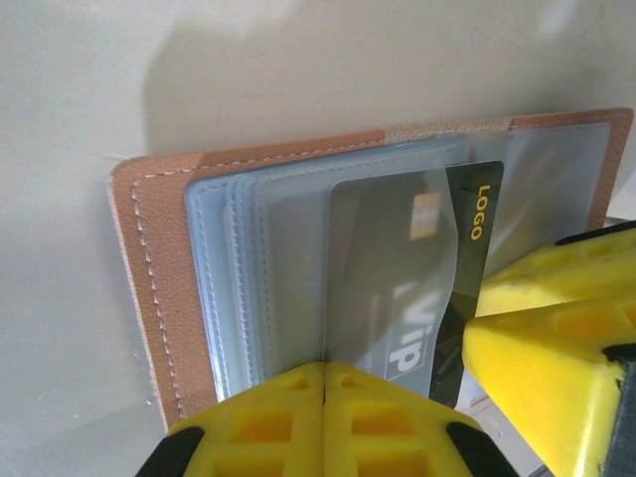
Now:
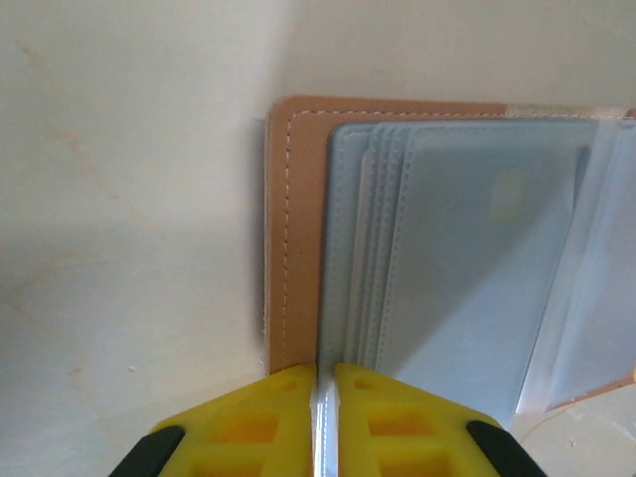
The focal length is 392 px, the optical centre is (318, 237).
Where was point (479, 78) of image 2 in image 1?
[374, 90]
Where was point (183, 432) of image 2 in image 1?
on the gripper
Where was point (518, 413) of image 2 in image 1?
hidden
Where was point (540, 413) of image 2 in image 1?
[464, 408]
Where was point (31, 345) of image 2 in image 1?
out of view
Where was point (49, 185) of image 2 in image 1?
out of view
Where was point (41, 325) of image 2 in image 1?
out of view
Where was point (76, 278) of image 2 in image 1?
out of view
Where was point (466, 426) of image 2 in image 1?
on the gripper
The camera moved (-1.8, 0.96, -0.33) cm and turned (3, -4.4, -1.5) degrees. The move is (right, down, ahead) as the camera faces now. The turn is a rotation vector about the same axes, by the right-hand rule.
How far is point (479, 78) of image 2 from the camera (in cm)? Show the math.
Match in image 1: (374, 90)
Lens distortion: small
With the camera's turn undone = (374, 90) rotated by (-3, 4.4, 1.5) degrees = (407, 113)
Shift in x = 407 - 479 = -72 px
Pixels from centre = 407 - 318 = 89 px
Depth = (focal length × move right - pixels from centre × move ahead) / shift = (392 × (-1.8) - 89 × (-0.33)) / (-72) = (-705.6 - (-29.37)) / (-72) = -676.23 / (-72) = 9.4 cm
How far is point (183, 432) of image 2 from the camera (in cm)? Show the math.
Match in image 1: it moves with the camera, so can't triangulate
Depth ≈ 6.2 cm
